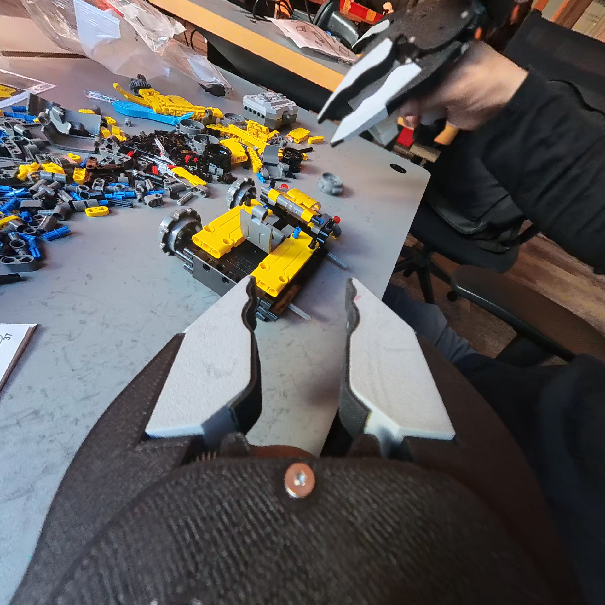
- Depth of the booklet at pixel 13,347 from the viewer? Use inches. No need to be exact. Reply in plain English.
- The range from the camera to the booklet at pixel 13,347 is 5 inches.
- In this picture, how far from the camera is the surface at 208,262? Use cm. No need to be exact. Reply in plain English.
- The camera is separated from the surface at 208,262 by 17 centimeters.
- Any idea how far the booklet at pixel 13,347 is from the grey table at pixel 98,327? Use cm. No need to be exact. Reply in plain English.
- The real-world distance between the booklet at pixel 13,347 and the grey table at pixel 98,327 is approximately 4 centimeters.
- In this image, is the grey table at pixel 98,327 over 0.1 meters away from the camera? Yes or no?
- yes
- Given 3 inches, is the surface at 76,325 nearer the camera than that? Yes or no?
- no
